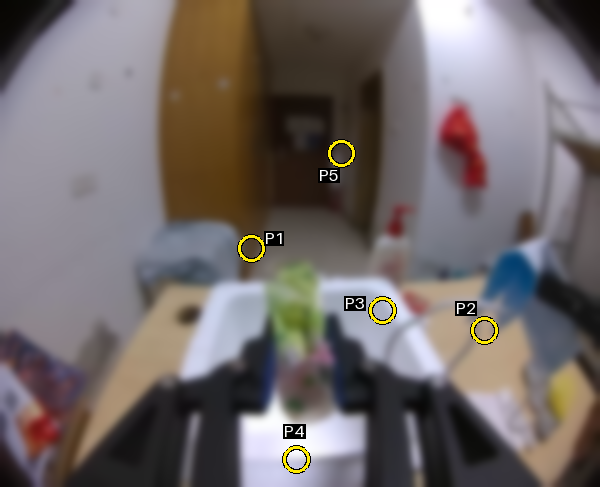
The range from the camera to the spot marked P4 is 0.18 metres.
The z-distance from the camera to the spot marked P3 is 0.20 metres.
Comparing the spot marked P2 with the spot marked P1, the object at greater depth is the spot marked P1.
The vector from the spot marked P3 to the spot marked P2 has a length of 0.36 metres.
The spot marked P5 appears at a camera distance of 3.66 metres.
